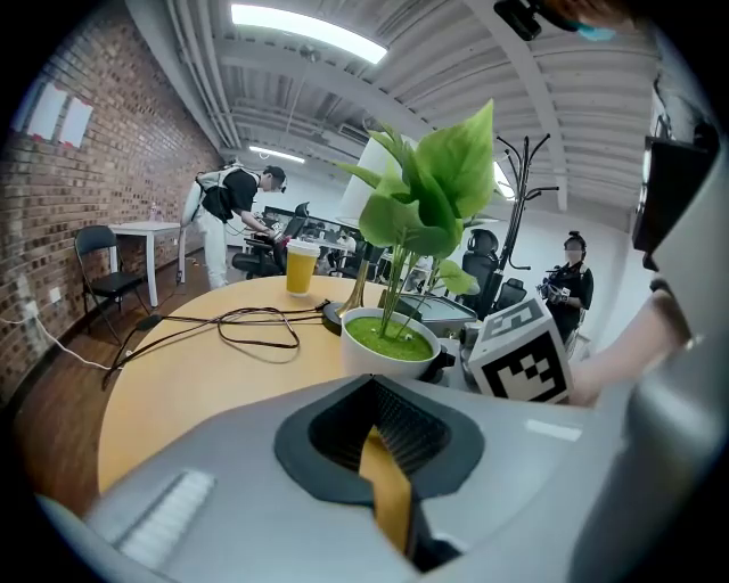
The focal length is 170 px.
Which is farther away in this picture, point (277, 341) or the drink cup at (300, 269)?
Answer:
the drink cup at (300, 269)
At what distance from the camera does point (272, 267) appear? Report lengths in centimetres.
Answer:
162.4 cm
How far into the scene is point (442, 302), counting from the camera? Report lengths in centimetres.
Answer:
51.4 cm
